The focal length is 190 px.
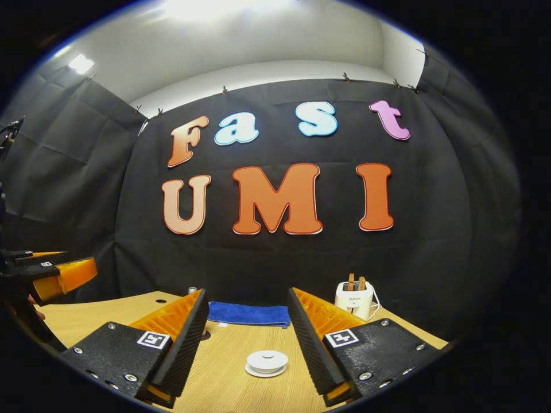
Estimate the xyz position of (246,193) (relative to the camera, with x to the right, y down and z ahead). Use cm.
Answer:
(-11.6, -6.2, 73.0)

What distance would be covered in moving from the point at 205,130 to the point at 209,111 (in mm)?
176

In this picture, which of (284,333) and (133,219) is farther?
(133,219)

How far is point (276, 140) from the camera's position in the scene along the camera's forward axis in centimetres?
77.0

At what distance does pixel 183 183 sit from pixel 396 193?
0.962 metres

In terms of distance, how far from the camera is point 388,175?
0.646 meters

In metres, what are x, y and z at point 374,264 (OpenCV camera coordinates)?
(0.399, 0.246, 0.608)

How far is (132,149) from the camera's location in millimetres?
892

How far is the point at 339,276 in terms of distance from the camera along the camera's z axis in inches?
24.88

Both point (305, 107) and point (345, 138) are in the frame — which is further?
point (305, 107)

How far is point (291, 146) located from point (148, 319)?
0.788 metres

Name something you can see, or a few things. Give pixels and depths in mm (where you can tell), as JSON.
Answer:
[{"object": "raised knob", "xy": [267, 362]}, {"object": "folded blue cloth", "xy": [248, 313], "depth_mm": 587}]

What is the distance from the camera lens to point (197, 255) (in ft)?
2.368

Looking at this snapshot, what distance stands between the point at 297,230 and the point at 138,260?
0.851m

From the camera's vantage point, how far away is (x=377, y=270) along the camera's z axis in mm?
601

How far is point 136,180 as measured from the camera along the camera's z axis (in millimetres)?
841

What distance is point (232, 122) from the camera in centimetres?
84.6

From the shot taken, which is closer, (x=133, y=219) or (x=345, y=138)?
(x=345, y=138)
